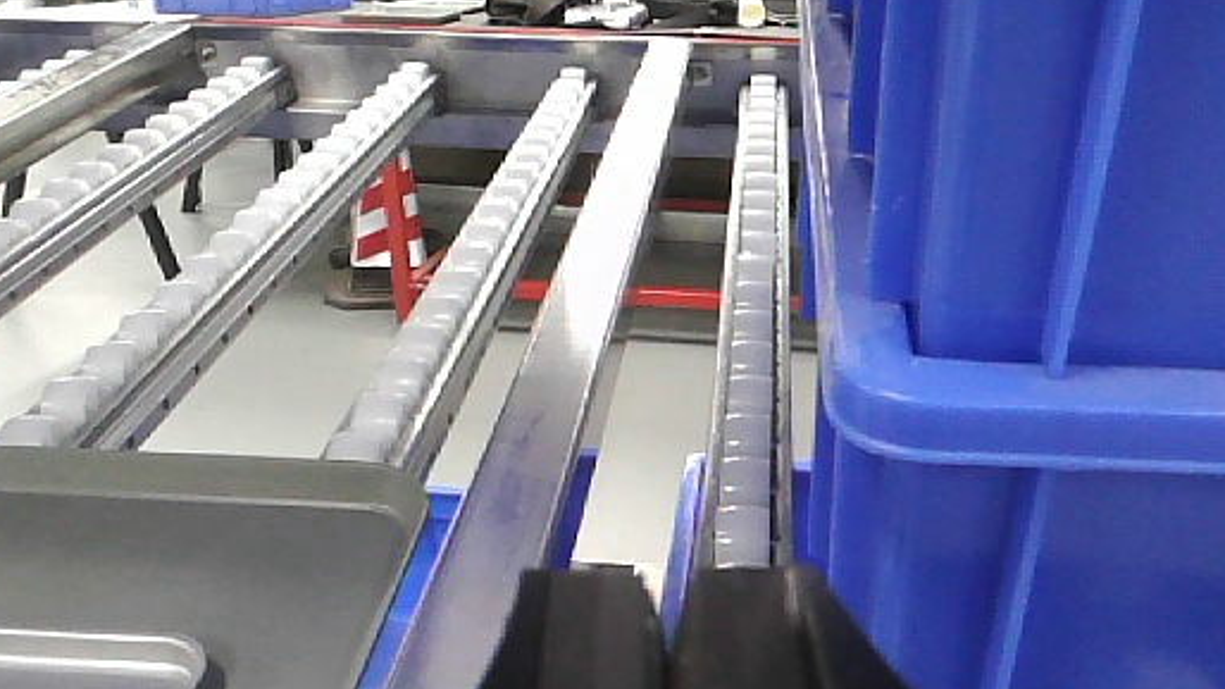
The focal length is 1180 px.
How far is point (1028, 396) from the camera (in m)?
0.233
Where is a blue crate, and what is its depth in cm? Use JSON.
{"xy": [1140, 575], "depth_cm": 26.0}
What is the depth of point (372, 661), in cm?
38.7
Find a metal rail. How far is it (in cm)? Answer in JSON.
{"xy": [504, 532], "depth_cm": 37.9}
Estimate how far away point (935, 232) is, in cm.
24.1
